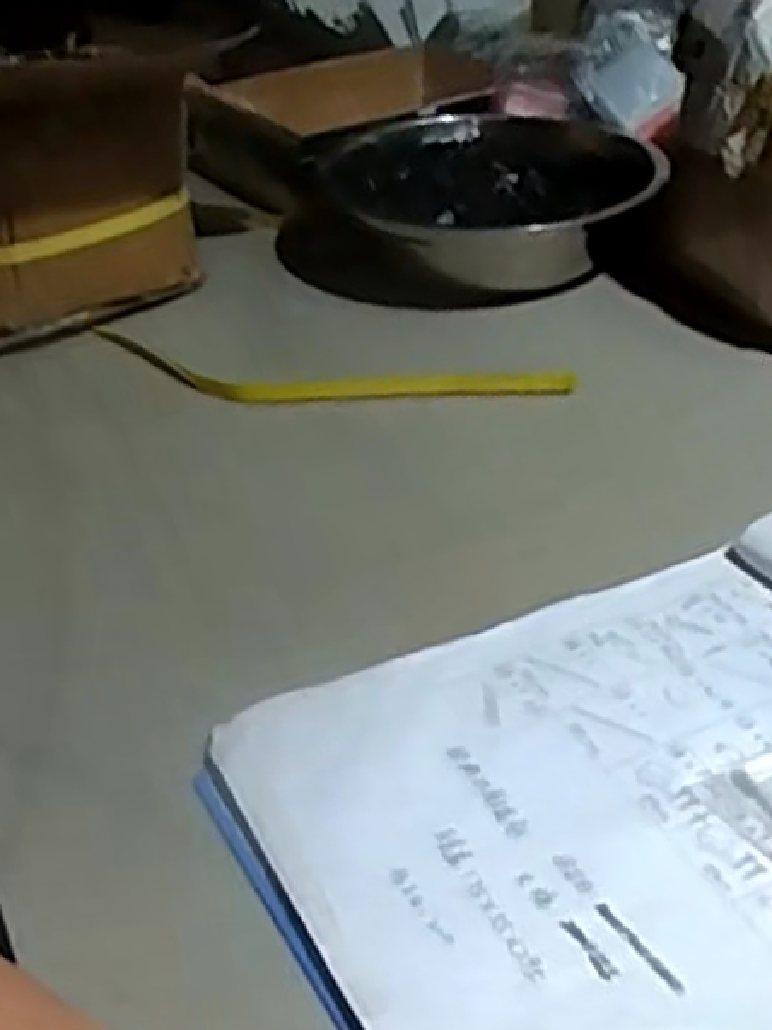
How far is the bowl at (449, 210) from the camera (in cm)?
90.8
